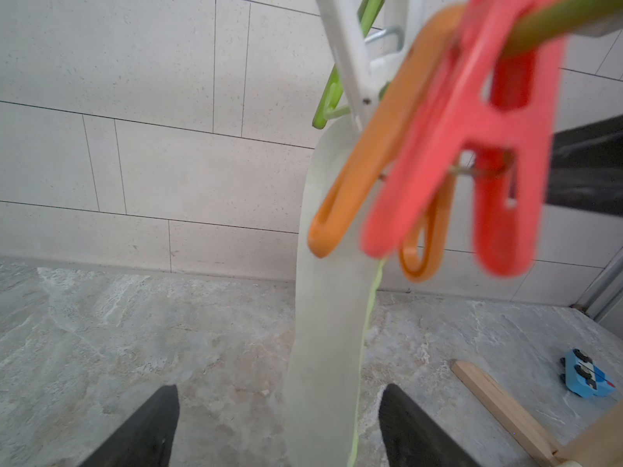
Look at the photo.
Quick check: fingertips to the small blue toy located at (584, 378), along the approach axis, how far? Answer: roughly 15.3 centimetres
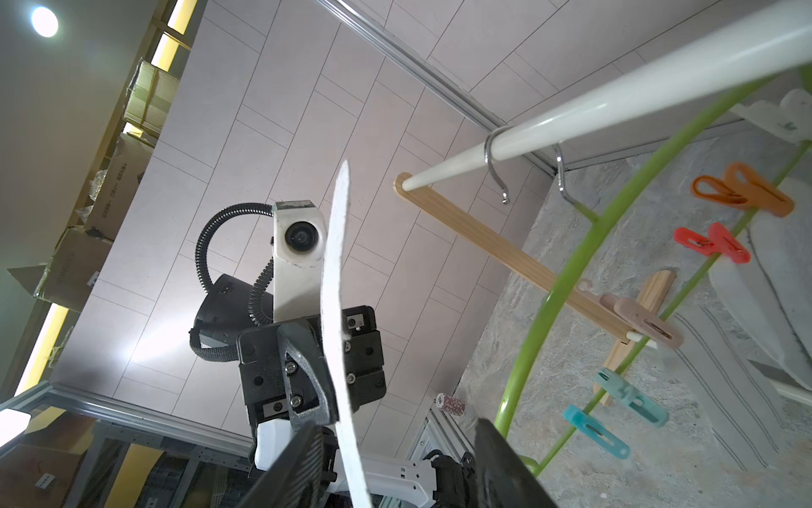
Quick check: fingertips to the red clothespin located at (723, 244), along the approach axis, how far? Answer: roughly 13.4 centimetres
